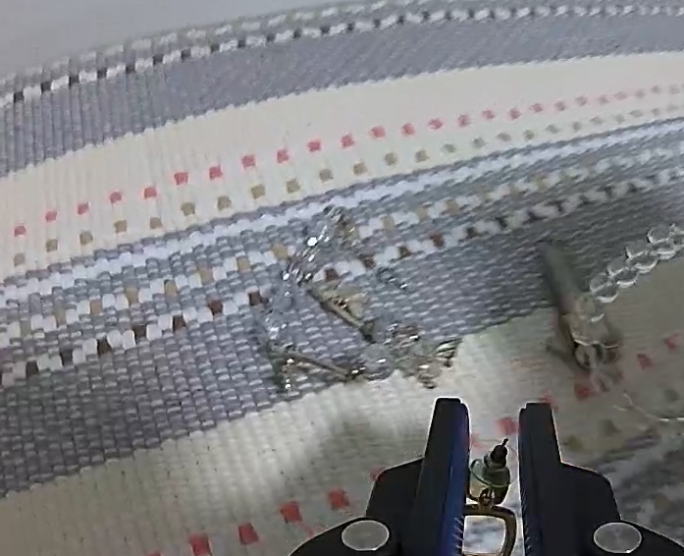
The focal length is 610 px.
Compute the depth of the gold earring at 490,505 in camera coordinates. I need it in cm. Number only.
13.1
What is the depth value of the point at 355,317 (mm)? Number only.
183
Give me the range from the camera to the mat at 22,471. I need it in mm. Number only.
150
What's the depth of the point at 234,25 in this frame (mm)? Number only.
265
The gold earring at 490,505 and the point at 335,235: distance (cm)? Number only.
10.5
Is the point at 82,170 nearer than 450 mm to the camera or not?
Yep.
